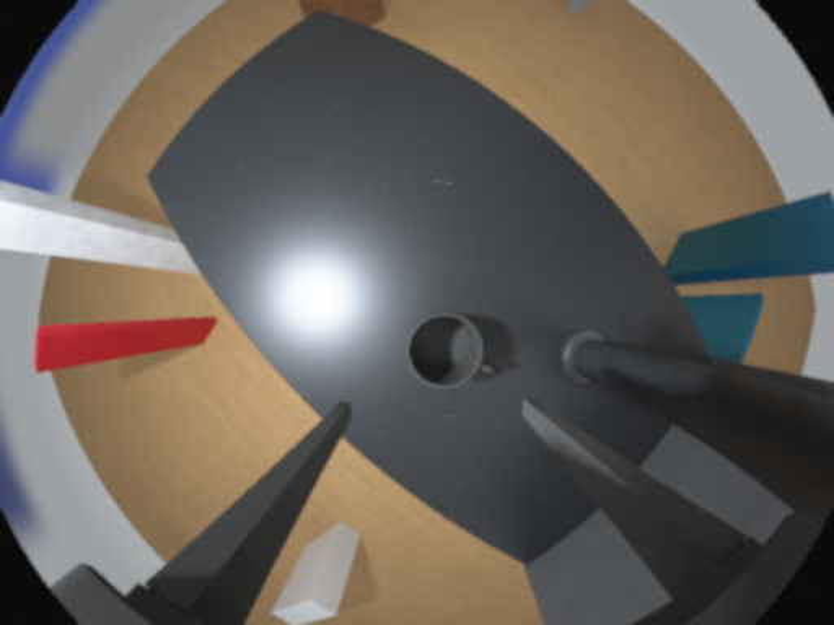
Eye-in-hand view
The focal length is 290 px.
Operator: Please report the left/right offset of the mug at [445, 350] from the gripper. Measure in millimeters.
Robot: right: 31
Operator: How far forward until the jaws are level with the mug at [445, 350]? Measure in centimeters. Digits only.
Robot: 29.2
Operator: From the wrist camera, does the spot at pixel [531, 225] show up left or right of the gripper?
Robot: right
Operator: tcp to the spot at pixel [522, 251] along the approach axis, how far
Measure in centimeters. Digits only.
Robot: 29.4
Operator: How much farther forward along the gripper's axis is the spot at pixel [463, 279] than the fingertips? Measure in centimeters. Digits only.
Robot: 29.6
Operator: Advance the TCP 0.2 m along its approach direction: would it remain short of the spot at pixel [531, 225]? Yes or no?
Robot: yes
